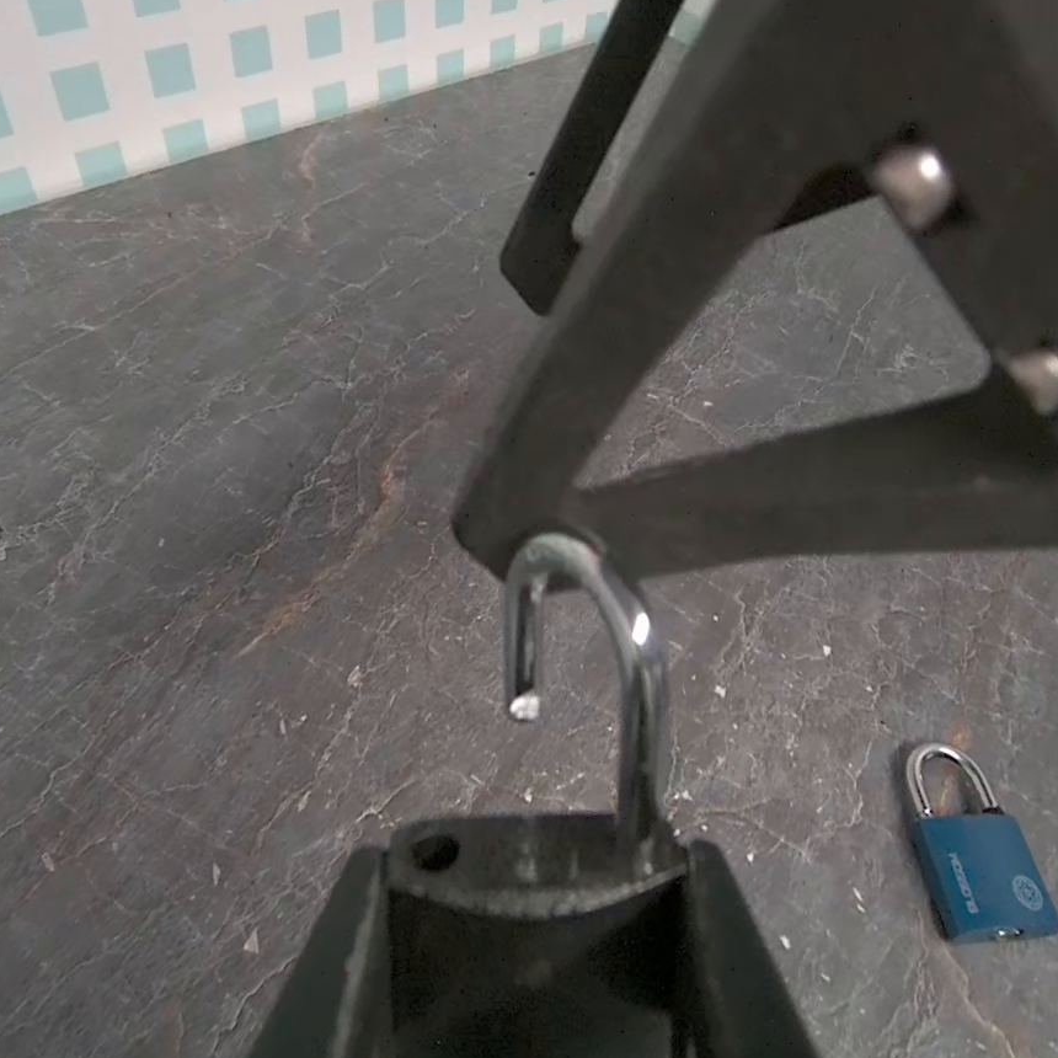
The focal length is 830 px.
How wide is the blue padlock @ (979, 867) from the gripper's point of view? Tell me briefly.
The breadth of the blue padlock @ (979, 867) is about 3.9 cm.

